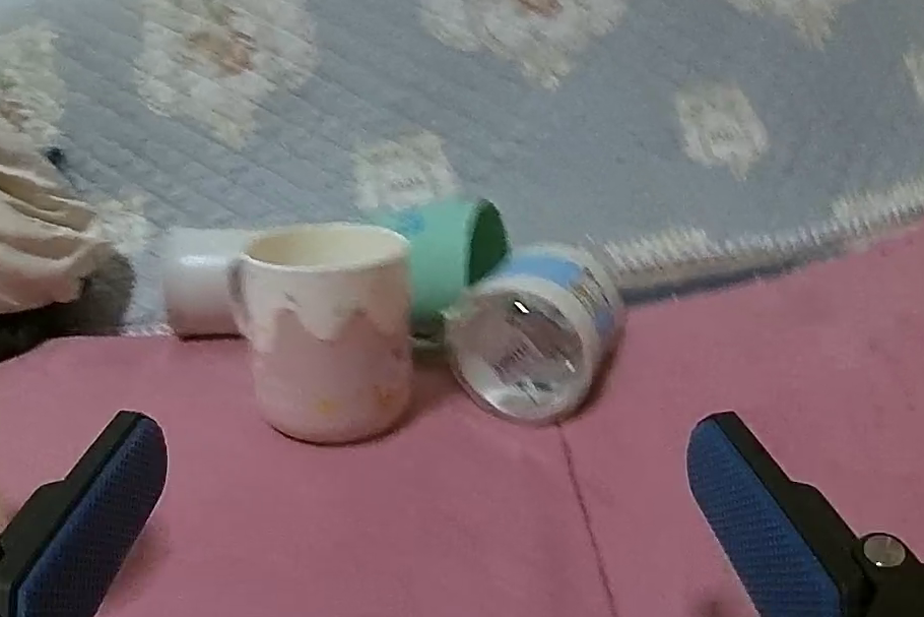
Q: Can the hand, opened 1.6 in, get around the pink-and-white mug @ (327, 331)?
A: No.
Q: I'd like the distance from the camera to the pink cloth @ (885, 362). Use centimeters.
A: About 26.2 cm.
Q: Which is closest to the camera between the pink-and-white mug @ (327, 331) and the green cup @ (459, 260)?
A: The pink-and-white mug.
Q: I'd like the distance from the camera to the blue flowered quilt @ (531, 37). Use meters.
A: About 0.540 m.
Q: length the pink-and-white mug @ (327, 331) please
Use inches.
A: About 4.4 in.
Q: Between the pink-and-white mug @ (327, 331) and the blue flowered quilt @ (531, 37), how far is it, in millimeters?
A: About 375 mm.
